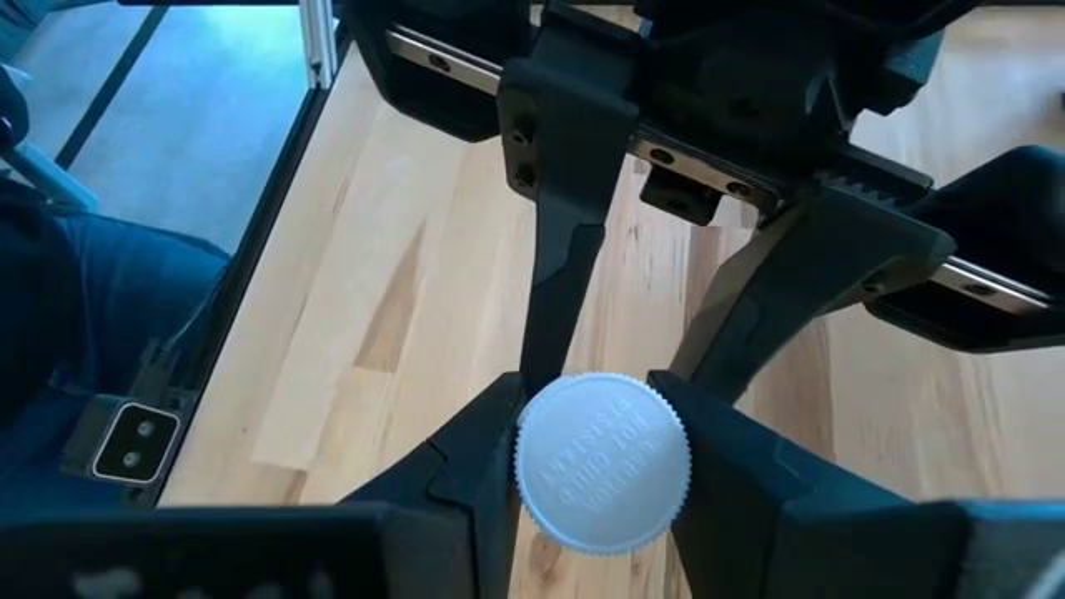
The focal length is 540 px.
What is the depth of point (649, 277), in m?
0.363
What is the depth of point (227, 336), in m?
0.386
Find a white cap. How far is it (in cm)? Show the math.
Position in the image: (601, 455)
Edges: (603, 373), (603, 553)
Span in the image = 553 − 373 = 180 px
Real span ≈ 2.7 cm
Distance from the camera = focal length × real span ÷ span in the image = 540 × 2.7 ÷ 180 = 8.1 cm
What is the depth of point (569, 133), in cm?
11.4
